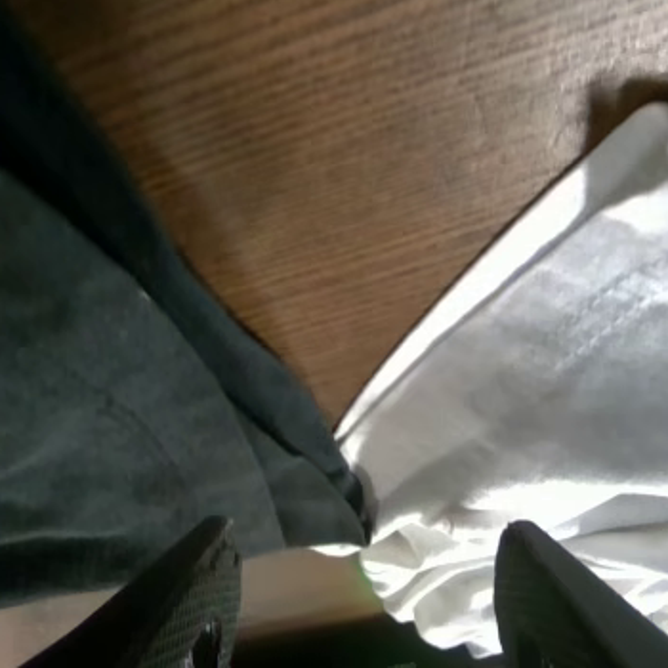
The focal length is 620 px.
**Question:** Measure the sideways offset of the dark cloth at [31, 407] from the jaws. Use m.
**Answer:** Left: 0.070 metres.

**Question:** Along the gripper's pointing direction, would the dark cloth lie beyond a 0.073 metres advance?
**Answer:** No.

